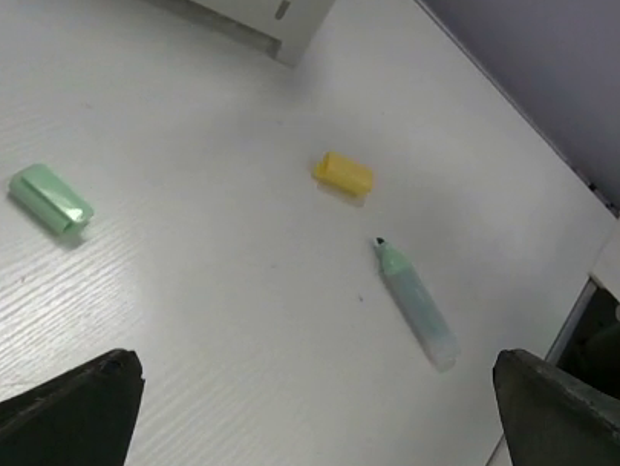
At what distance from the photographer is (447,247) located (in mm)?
486

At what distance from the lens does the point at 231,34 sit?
1.638 feet

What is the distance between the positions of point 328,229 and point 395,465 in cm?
17.0

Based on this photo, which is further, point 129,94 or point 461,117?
point 461,117

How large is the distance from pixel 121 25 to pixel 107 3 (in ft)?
0.066

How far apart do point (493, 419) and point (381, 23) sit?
40.8 centimetres

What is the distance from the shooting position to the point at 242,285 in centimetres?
37.3

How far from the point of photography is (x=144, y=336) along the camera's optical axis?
32.5cm

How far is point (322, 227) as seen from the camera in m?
0.431

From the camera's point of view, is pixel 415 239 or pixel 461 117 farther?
pixel 461 117

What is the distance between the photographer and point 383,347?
1.308ft

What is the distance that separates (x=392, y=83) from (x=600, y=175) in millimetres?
317

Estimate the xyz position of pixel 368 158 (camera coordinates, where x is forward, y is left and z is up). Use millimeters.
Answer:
(498, -48, 60)

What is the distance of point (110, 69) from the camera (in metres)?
0.418

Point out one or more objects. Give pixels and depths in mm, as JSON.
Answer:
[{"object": "pale-blue stick", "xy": [415, 305], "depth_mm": 422}]

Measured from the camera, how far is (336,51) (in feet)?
1.832

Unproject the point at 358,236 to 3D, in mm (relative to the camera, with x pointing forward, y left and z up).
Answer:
(444, -37, -4)

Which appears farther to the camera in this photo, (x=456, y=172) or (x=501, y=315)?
(x=456, y=172)
